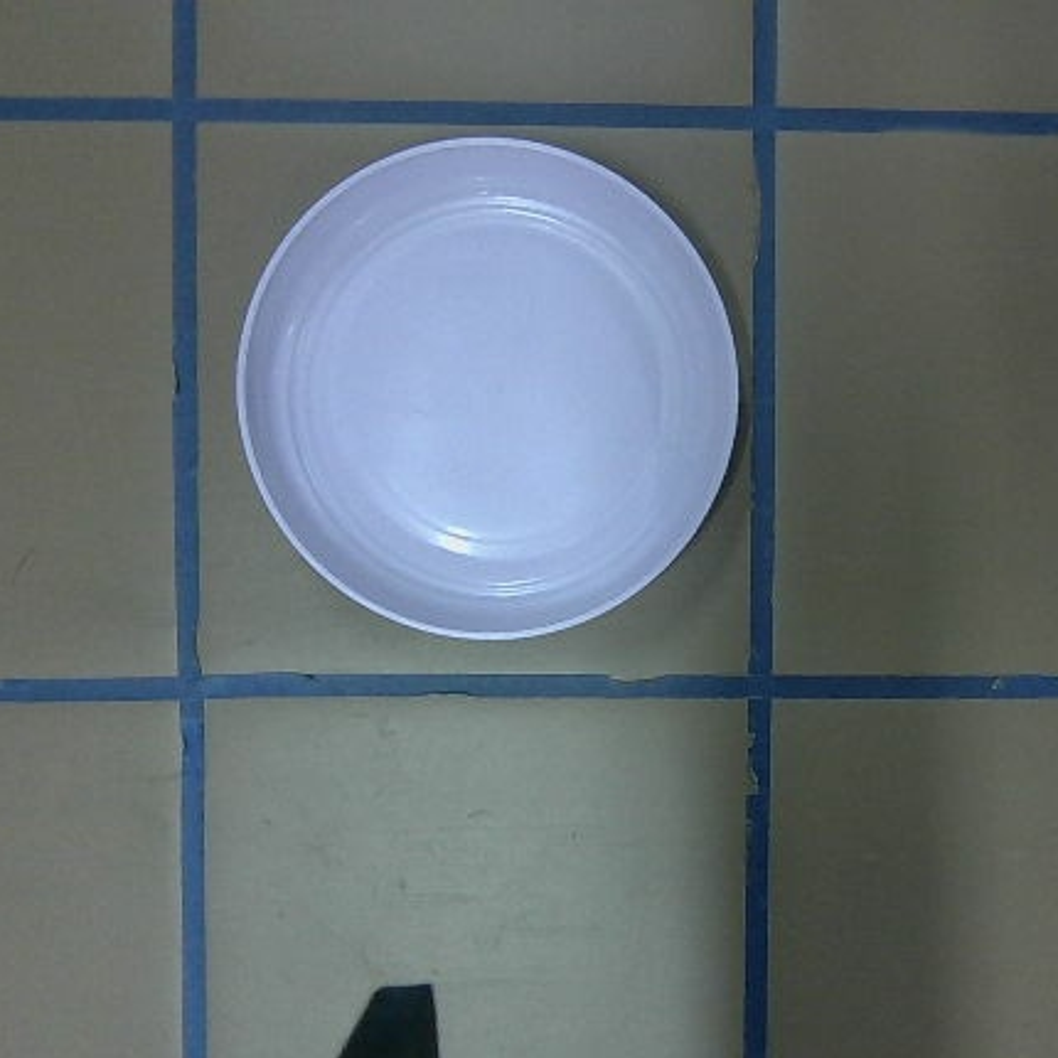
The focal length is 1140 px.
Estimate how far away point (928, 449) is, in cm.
49.1
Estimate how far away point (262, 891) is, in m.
0.49
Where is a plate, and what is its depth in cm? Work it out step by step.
Location: (490, 370)
Edges: (237, 388), (736, 388)
Apparent size = 736 - 237 = 499 px
Physical size: about 20.2 cm
Distance from the camera = focal length * physical size / apparent size = 1140 * 20.2 / 499 = 46.1 cm
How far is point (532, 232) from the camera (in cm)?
47.3
